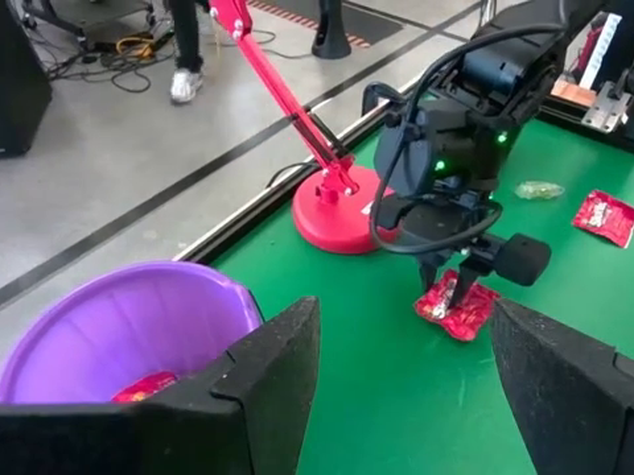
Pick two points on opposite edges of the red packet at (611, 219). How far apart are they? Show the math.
Physical size ≈ 7.3 cm
Edge pixels: (582, 206), (633, 229)
Size in the image = √((633 − 582)² + (229 − 206)²) = 56 px
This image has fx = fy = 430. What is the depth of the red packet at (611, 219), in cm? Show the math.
Distance from the camera = focal length × physical size ÷ size in the image = 430 × 7.3 ÷ 56 = 56.1 cm
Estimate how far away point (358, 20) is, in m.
3.109
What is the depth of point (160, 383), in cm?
35.7
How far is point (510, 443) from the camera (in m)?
0.386
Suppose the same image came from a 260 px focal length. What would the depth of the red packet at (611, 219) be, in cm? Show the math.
Distance from the camera = focal length × physical size ÷ size in the image = 260 × 7.3 ÷ 56 = 33.9 cm
